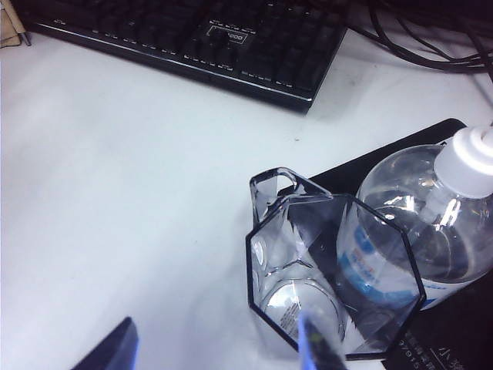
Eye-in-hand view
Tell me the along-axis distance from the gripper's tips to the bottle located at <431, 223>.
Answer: 8.7 centimetres forward.
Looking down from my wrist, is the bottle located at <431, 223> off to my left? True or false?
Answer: false
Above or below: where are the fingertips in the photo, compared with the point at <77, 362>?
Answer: Above.
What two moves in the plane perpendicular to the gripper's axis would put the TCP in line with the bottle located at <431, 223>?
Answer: 10.2 centimetres right / 3.3 centimetres down.
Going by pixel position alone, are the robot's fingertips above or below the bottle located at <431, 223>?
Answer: Below.
